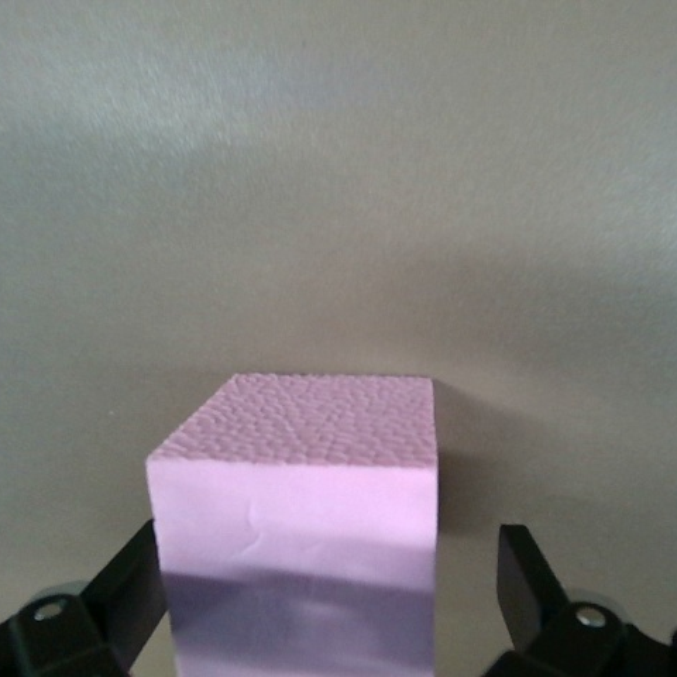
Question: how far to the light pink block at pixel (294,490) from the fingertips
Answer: 65 millimetres

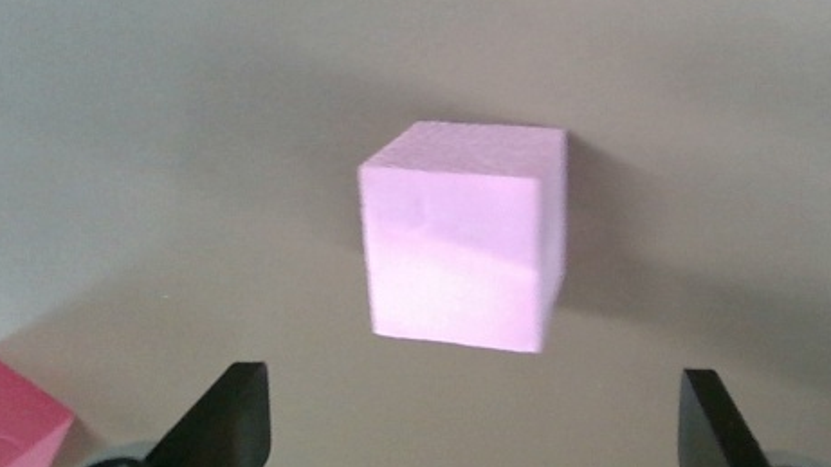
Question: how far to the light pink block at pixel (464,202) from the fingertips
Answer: 73 millimetres

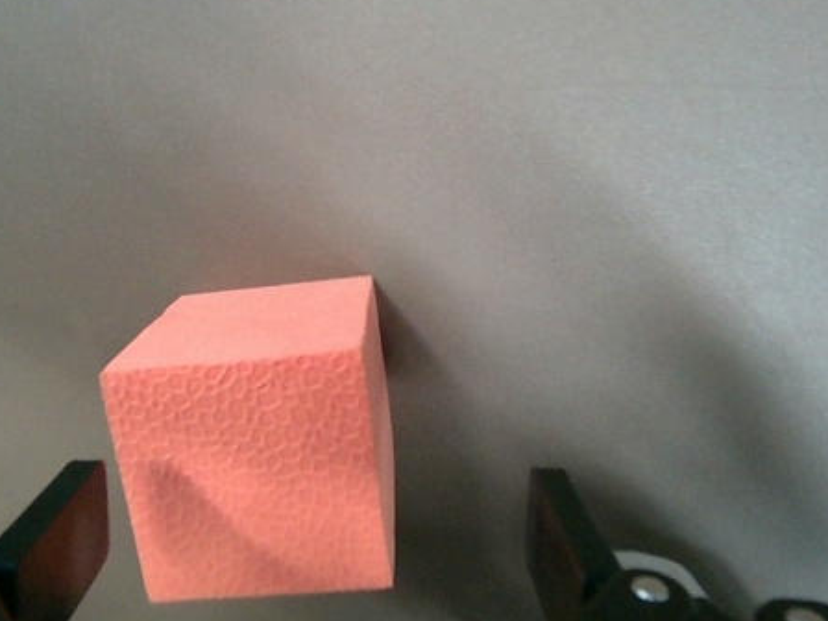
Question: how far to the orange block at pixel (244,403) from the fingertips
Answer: 32 millimetres

